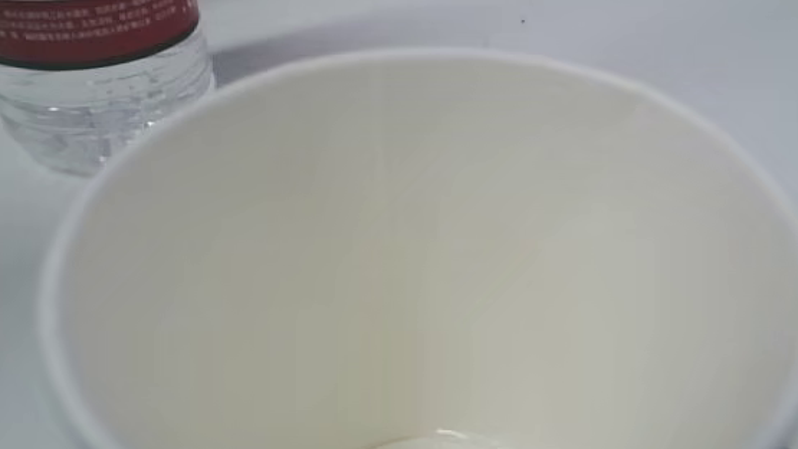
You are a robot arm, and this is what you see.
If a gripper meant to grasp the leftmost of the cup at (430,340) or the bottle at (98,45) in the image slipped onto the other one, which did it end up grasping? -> the cup
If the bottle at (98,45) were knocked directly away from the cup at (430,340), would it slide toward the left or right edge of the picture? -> left
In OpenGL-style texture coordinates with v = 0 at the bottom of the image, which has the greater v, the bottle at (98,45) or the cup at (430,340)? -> the bottle
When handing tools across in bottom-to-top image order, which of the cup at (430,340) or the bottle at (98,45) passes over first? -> the cup
